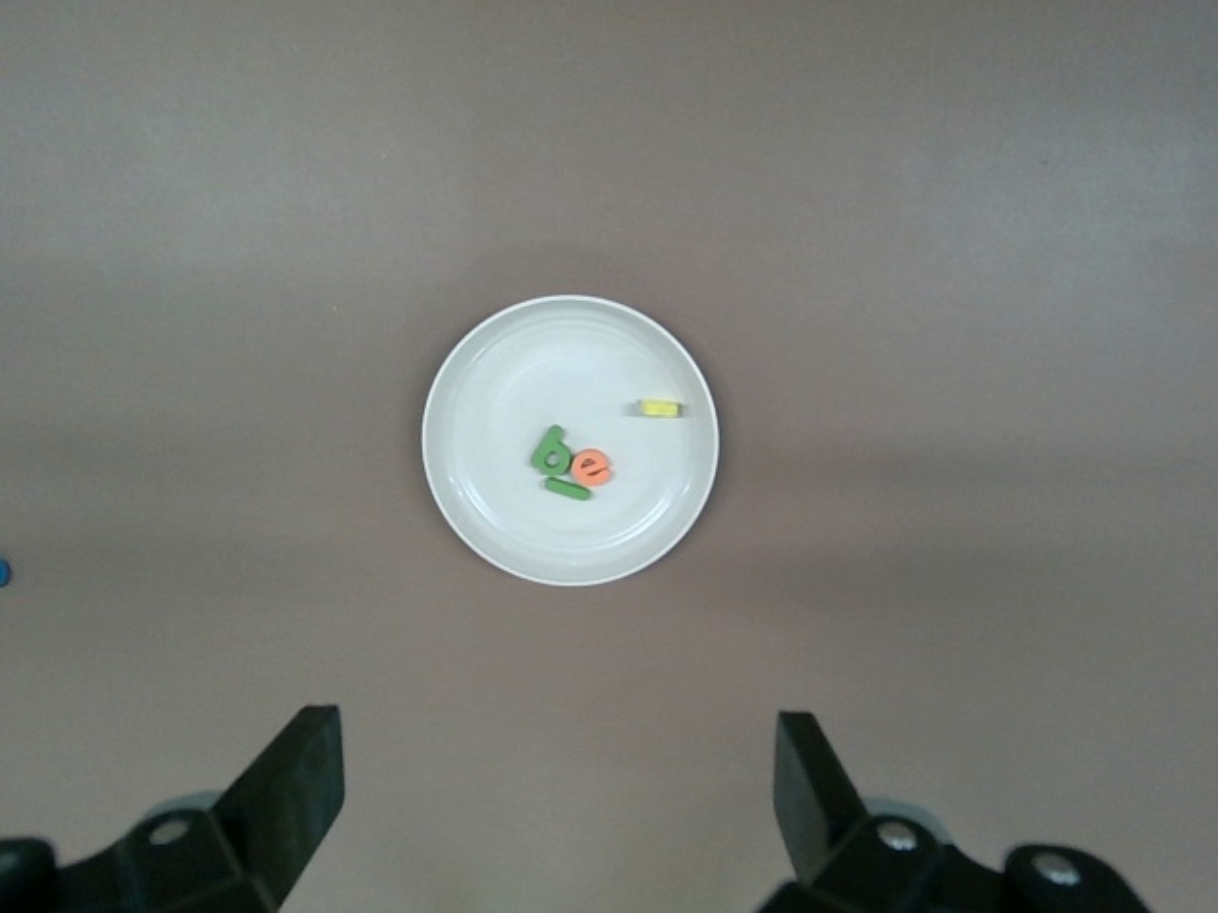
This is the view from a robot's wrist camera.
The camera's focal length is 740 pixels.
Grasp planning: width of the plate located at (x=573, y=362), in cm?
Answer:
Best guess: 19.7 centimetres.
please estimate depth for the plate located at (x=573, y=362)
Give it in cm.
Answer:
Somewhere near 49.7 centimetres.
